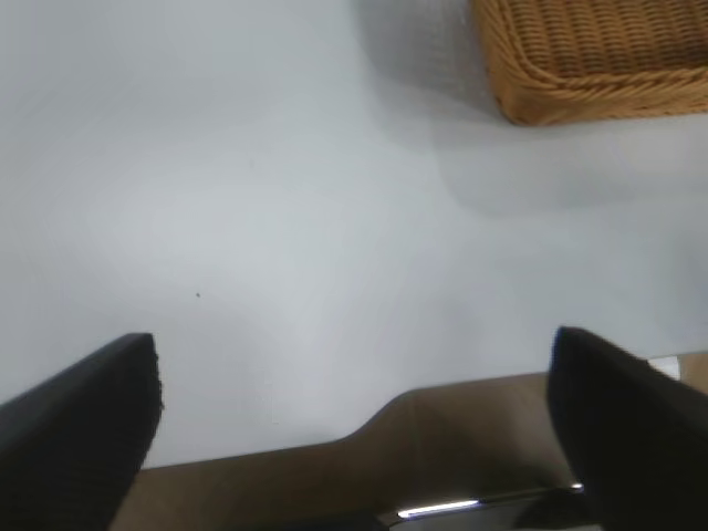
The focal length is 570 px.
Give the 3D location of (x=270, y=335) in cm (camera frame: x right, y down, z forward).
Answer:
(-5.7, 5.3, 35.8)

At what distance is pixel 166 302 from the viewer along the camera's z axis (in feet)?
1.18

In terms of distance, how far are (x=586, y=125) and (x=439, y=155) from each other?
4.60 inches

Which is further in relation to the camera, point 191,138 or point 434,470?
point 191,138

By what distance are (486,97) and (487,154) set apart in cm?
4.8

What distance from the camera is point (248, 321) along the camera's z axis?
360 mm

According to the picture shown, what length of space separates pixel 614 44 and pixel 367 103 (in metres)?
0.19

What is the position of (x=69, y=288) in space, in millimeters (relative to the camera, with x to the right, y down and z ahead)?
(-181, 23, 356)

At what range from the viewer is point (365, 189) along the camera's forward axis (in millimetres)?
398

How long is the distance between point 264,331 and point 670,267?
28.4 centimetres

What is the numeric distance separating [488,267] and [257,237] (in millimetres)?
157

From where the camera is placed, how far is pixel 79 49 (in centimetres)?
41.2

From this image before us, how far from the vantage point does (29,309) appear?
1.148ft

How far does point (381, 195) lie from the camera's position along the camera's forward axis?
15.66 inches

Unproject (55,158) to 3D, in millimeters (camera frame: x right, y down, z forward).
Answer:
(-203, -61, 383)

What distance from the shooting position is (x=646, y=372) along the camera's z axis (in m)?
0.10

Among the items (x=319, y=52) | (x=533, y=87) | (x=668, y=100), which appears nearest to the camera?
(x=533, y=87)

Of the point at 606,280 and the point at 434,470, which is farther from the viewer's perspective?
the point at 606,280

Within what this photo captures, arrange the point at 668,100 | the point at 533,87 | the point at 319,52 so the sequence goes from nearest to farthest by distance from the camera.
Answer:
the point at 533,87 → the point at 668,100 → the point at 319,52

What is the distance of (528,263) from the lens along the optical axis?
0.39 metres

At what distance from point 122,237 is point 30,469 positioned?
31.4cm

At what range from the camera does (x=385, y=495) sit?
336 millimetres

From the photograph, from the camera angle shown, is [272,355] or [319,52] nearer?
[272,355]
